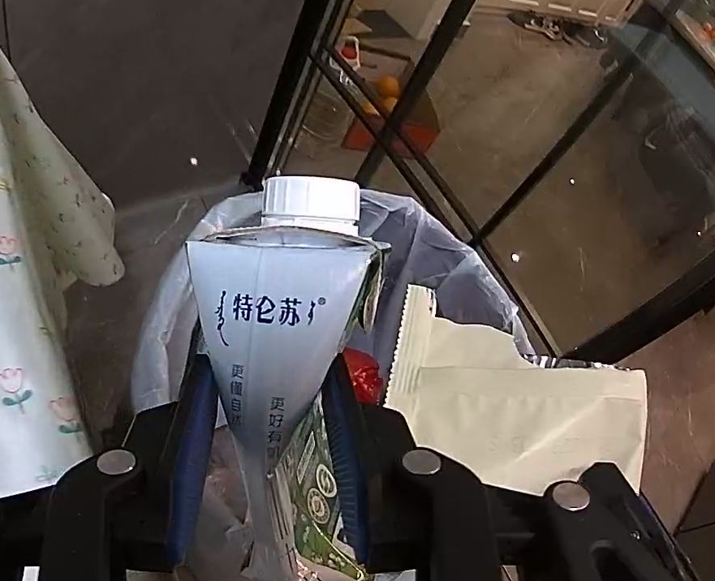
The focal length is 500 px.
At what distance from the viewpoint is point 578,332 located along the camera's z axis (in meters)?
0.69

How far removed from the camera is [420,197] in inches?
32.66

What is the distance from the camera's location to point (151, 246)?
106.3 cm

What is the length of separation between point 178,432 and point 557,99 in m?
0.63

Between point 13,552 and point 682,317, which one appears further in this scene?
point 682,317

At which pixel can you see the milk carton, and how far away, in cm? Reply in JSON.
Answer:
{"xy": [274, 328], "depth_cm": 10.9}

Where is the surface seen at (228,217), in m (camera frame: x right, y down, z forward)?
(-0.071, -0.040, 0.266)

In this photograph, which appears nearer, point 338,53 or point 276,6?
point 276,6

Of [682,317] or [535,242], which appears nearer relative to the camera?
[682,317]

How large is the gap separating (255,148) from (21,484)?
3.348 ft

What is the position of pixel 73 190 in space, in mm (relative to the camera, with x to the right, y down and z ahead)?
(-307, -106, 473)

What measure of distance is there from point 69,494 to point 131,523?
0.01 m

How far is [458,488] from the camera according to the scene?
7.5cm

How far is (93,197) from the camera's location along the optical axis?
581 mm

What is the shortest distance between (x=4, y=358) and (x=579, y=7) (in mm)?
657

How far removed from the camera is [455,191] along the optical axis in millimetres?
782

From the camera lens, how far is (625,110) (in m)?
0.51

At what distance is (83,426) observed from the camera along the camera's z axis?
21.0 cm
